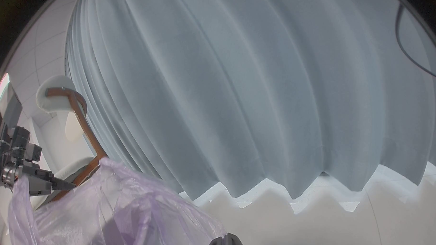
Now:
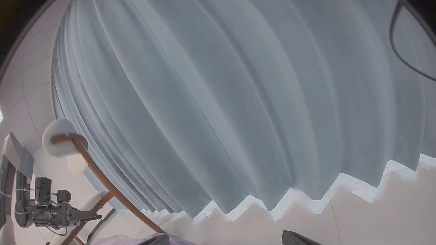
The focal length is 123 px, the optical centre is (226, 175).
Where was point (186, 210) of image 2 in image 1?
[187, 190]
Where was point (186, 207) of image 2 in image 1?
[187, 187]
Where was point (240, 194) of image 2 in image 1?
[254, 176]
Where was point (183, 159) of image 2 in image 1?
[187, 116]
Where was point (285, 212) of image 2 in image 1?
[311, 204]
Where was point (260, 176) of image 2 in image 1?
[292, 146]
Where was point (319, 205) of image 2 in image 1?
[353, 200]
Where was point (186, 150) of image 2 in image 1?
[193, 105]
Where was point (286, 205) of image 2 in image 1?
[312, 196]
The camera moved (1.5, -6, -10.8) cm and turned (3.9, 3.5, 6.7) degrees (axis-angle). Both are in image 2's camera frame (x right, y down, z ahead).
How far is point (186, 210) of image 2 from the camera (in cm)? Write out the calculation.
In image 1: (187, 190)
Lens distortion: small
Without the rotation = (187, 190) rotated by (-3.9, -3.5, -6.7) degrees = (181, 204)
Parallax in y = 204 - 210 = -6 px, too small to triangulate
Depth ~ 58.6 cm
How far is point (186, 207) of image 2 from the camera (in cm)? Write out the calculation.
In image 1: (187, 187)
Lens distortion: small
Without the rotation = (187, 187) rotated by (-3.9, -3.5, -6.7) degrees = (180, 201)
Parallax in x = 180 - 186 = -6 px, too small to triangulate
Depth ~ 58.2 cm
